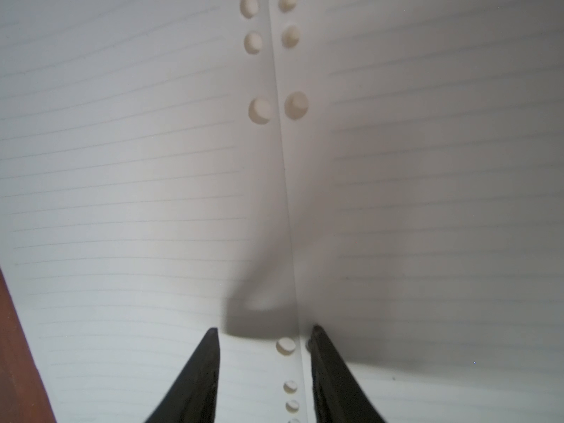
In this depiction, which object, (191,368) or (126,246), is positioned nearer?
(191,368)

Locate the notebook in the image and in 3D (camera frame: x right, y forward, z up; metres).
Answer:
[122,183], at (-0.065, 0.094, 0.011)

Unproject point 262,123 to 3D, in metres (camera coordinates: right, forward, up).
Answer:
(-0.007, 0.081, 0.028)

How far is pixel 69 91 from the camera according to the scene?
3.47 inches

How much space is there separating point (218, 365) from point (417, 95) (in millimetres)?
110

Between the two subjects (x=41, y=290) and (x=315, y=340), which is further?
(x=41, y=290)

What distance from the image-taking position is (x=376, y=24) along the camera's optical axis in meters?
0.07

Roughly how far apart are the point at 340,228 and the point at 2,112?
0.487 feet

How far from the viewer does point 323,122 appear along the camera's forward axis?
78 mm

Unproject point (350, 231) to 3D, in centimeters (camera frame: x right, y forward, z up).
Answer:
(2.4, 8.5, -0.7)

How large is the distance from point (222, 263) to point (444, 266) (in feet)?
0.27

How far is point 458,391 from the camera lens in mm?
93

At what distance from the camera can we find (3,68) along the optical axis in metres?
0.09

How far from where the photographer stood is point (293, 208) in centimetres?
8.6

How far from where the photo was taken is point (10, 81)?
3.62 inches

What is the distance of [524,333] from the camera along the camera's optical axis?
0.08 m

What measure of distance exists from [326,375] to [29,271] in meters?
0.15

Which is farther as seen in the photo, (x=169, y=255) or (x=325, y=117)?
(x=169, y=255)
